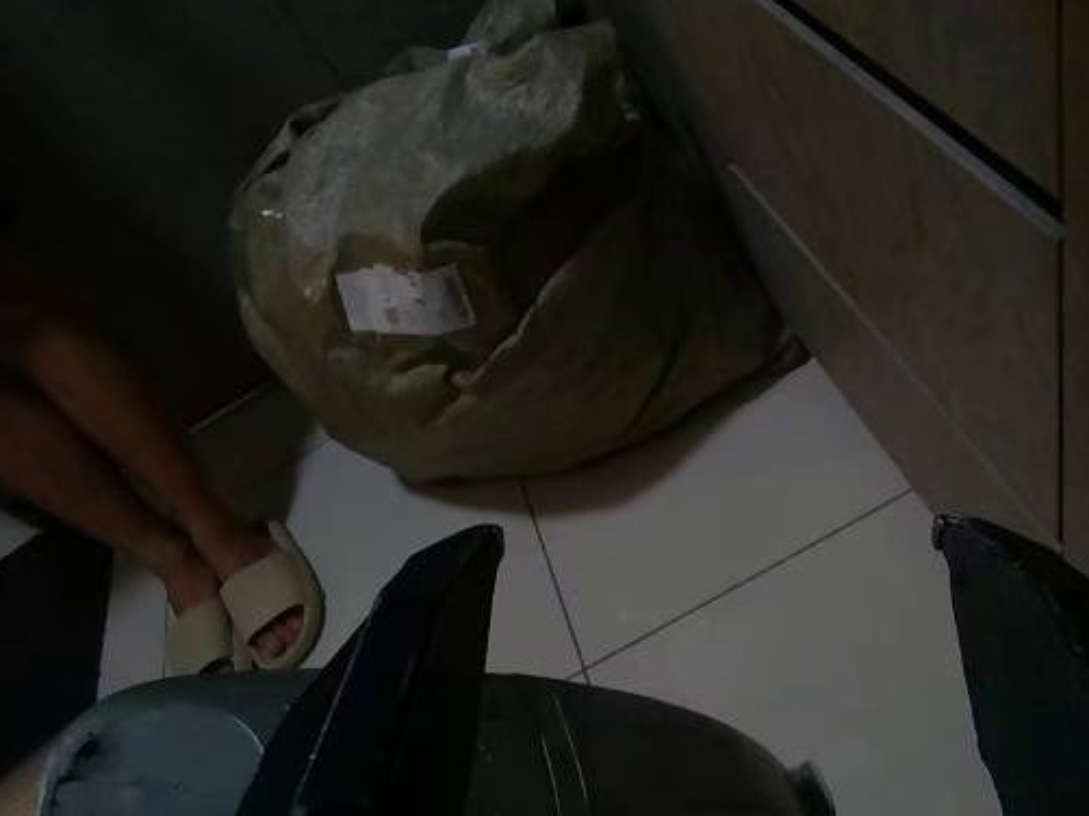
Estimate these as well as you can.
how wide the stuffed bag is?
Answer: 18.6 inches.
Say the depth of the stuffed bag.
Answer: 31.2 inches.
